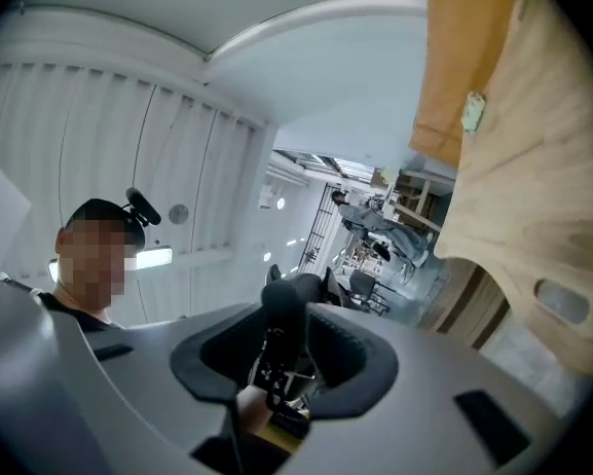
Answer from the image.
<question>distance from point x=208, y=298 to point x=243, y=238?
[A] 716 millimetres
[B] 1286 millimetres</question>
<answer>B</answer>
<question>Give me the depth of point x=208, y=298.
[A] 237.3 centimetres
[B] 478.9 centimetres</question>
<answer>A</answer>
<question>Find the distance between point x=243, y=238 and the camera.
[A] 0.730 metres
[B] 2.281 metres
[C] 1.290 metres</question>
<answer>B</answer>
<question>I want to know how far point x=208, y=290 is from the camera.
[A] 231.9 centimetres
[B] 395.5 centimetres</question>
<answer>A</answer>
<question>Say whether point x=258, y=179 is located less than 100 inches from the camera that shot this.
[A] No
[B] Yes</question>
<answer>B</answer>
